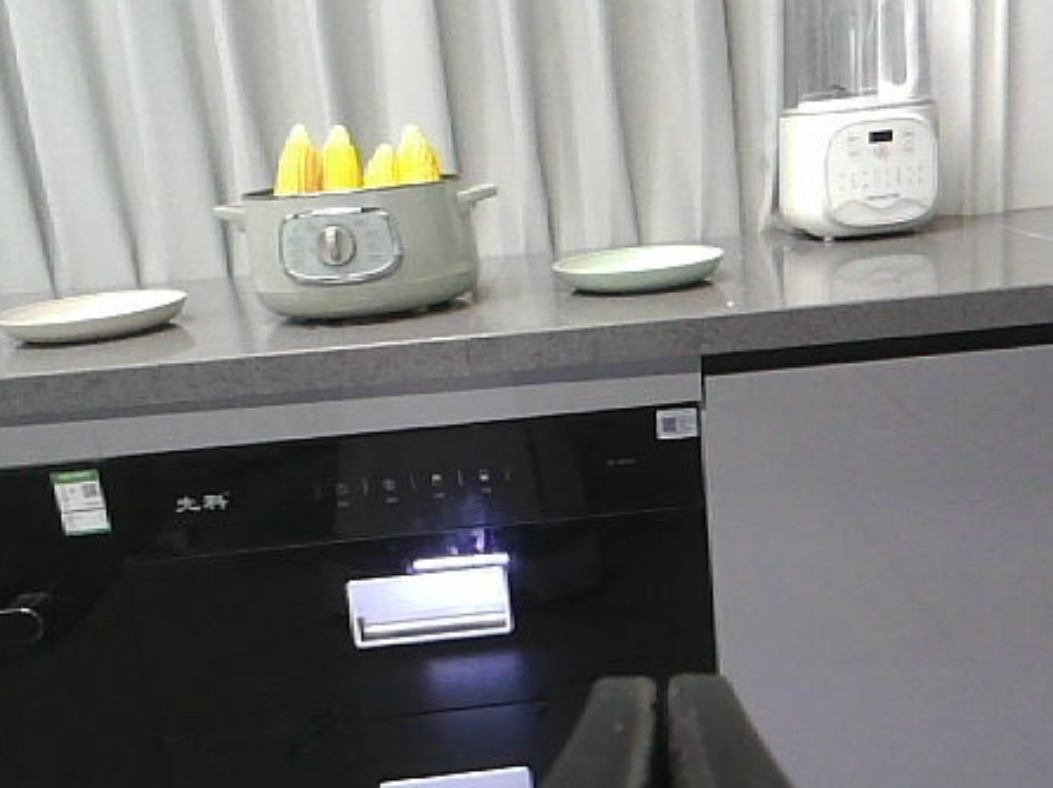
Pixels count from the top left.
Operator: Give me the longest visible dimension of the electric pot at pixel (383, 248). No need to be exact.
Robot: 24 cm
